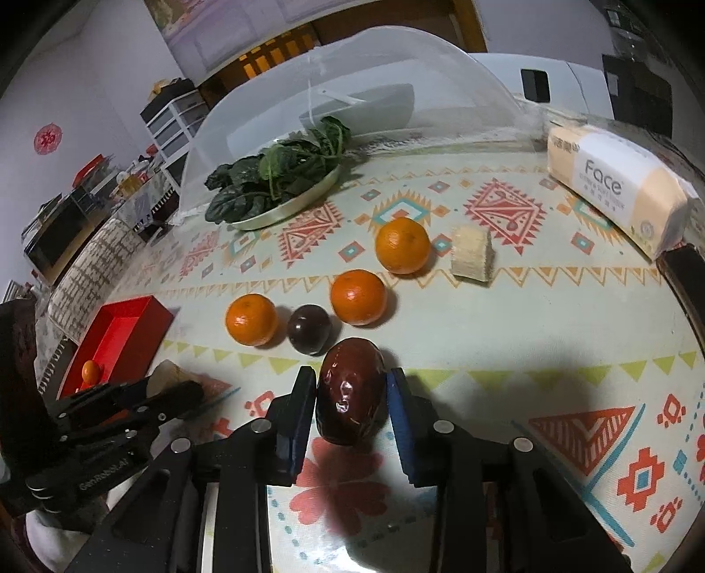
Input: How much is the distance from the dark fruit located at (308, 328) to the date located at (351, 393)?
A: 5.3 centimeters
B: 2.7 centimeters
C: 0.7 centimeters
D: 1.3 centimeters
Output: A
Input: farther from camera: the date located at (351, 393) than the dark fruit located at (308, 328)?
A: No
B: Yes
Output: A
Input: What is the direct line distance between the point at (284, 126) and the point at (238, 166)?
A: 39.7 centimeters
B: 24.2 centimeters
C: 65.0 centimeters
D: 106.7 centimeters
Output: B
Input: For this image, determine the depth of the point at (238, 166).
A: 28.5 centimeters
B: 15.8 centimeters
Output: A
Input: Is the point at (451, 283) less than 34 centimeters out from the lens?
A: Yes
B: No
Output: A
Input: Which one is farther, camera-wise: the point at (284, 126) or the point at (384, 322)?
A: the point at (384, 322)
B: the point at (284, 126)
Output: B
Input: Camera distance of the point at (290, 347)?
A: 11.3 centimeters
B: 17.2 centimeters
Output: B
